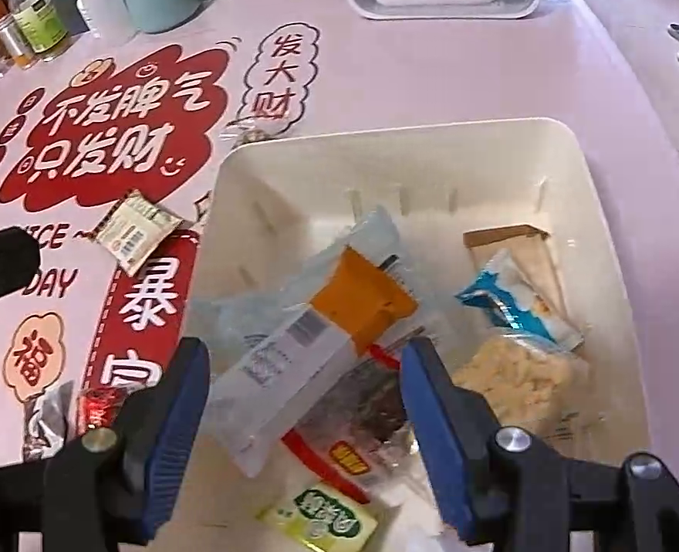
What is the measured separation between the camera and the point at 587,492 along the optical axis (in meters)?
0.073

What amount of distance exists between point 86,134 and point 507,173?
488 millimetres

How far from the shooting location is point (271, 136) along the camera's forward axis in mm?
442

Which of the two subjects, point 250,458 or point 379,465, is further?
point 379,465

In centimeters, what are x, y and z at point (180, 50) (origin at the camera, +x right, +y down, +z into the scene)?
(-21.7, -30.9, 57.1)

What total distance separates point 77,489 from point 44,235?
465mm

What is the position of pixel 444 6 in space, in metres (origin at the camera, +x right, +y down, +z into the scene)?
(0.132, -0.317, 0.488)

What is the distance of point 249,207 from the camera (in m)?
0.345

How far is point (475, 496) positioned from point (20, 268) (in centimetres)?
12.8

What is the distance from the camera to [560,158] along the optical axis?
28.8 cm

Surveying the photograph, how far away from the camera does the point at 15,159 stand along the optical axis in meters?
0.521

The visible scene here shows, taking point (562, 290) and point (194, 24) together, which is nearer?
point (562, 290)

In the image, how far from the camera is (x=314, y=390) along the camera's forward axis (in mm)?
226

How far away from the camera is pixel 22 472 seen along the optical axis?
0.225ft

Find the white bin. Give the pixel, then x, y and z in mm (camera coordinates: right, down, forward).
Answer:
(583, 226), at (153, -27, 265)

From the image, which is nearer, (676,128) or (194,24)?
(194,24)

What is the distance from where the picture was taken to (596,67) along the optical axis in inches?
16.52

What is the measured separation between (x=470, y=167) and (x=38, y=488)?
315 millimetres
